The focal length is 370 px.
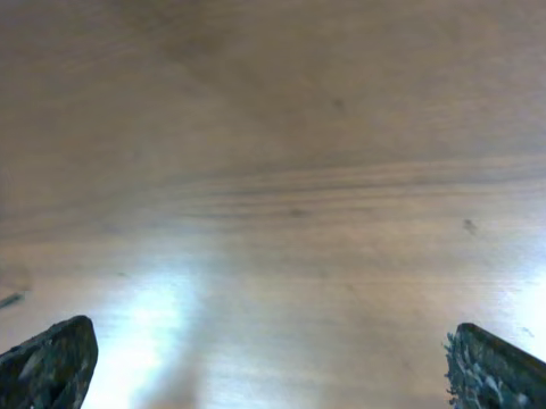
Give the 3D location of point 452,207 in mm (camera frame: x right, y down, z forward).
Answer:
(137, 2, 281)

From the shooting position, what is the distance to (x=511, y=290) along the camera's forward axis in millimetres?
281

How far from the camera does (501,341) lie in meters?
0.08

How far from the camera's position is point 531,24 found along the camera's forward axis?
236 millimetres

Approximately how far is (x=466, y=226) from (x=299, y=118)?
0.16m

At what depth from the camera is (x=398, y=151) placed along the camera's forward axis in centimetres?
28.4

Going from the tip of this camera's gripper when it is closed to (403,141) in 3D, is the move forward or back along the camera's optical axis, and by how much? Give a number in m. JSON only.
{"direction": "forward", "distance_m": 0.186}

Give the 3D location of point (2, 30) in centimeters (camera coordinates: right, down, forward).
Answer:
(-29.1, -18.8, 39.6)

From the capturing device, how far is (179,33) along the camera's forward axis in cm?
32.5

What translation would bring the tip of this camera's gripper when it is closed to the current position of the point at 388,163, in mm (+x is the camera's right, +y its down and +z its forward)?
(90, -67, 195)

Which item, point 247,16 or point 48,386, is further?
point 247,16

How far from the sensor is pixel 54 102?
1.297ft

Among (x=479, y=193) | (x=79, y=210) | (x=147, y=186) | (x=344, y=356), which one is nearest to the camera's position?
(x=479, y=193)

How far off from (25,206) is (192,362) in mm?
279

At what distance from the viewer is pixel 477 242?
28.1 centimetres

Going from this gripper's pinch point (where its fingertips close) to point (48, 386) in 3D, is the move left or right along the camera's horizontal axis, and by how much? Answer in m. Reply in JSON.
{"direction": "left", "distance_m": 0.048}

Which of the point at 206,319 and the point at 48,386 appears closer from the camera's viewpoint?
the point at 48,386

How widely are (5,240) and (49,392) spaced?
0.51 metres

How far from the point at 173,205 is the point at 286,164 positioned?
0.423 ft

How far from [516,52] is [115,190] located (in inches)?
14.76

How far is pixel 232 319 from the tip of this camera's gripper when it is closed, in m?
0.30

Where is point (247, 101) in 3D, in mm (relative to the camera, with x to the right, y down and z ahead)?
(-22, -89, 318)

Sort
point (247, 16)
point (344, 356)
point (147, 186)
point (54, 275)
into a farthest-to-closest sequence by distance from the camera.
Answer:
point (54, 275)
point (147, 186)
point (344, 356)
point (247, 16)

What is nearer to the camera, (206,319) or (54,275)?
(206,319)

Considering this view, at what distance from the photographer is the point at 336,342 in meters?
0.35

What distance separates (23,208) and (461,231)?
19.13 inches

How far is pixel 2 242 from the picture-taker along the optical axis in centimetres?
48.7
